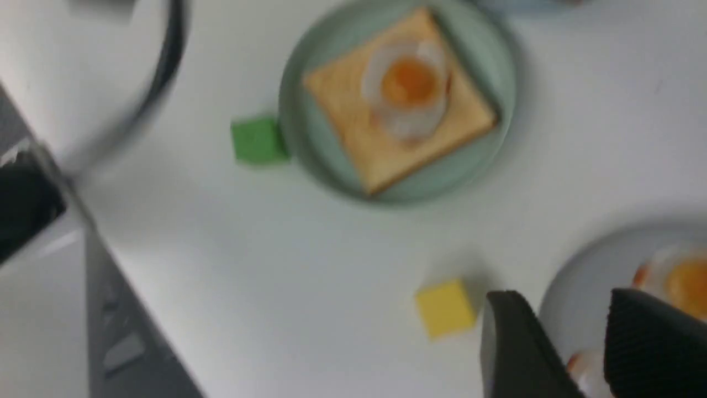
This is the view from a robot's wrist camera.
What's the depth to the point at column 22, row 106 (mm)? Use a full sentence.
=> In camera coordinates, the point at column 22, row 106 has a depth of 496 millimeters.
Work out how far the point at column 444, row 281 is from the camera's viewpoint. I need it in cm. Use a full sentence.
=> The depth of the point at column 444, row 281 is 38.6 centimeters.
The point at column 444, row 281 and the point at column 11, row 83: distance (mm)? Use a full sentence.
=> The direct distance between the point at column 444, row 281 and the point at column 11, row 83 works out to 469 millimeters.
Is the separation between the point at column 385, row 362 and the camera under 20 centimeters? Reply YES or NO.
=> NO
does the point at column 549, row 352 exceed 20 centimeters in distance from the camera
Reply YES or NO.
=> NO
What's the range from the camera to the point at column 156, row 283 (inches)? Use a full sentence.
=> The distance between the lens and the point at column 156, row 283 is 17.4 inches.
